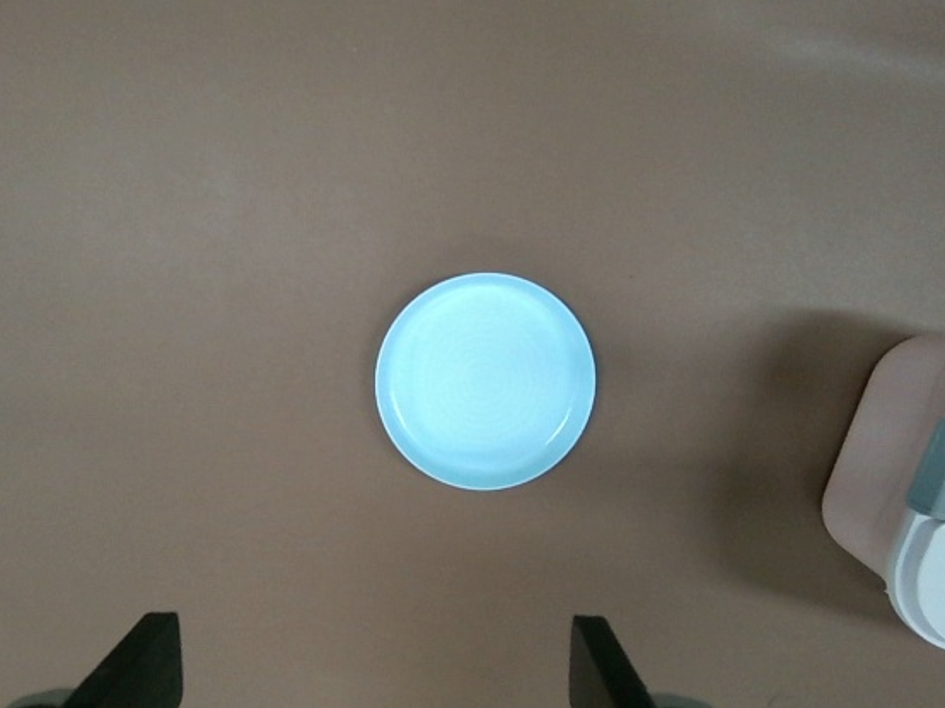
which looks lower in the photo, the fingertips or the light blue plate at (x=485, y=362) The fingertips.
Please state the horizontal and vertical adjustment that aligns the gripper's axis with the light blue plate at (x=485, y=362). Right: 0.069 m; up: 0.061 m.
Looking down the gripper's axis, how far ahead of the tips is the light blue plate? 0.414 m.
